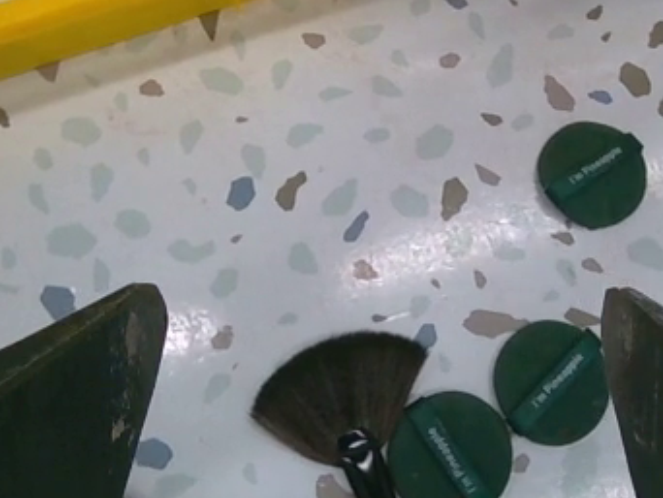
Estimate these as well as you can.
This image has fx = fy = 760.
Q1. If you widened the canvas to add room next to the thin dark brush @ (347, 382) on the side away from the dark green round disc @ (452, 460), which edge would you extend, right or left?
A1. left

Q2. If I exchange the positions of the dark green round disc @ (452, 460) and the thin dark brush @ (347, 382), which way does the thin dark brush @ (347, 382) travel in this photo, right or left?
A2. right

Q3. If your eyes travel down the frame, which of the dark green round disc @ (452, 460) or the thin dark brush @ (347, 382) is the final one they meet?
A3. the dark green round disc

